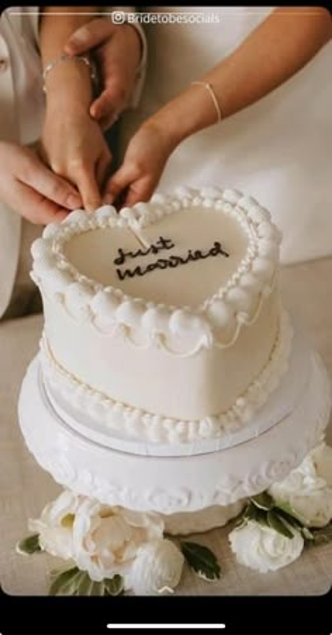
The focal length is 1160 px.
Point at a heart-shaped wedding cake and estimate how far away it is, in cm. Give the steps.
Pixel: (165, 314)
Opposite edges: (41, 292), (289, 334)
Span in pixels = √((289 - 41)² + (334 - 292)²) = 252 px
True span ≈ 22.1 cm
Distance = focal length × true span / span in pixels = 1160 × 22.1 / 252 = 101.7 cm
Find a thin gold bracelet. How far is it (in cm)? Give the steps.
Pixel: (69, 59)
Opposite edges: (42, 71), (93, 65)
Span in pixels = √((93 - 42)² + (71 - 65)²) = 51 px
True span ≈ 5.6 cm
Distance = focal length × true span / span in pixels = 1160 × 5.6 / 51 = 127.4 cm
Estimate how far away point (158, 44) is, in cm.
133.9
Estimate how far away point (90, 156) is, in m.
1.238
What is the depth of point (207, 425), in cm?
101.2
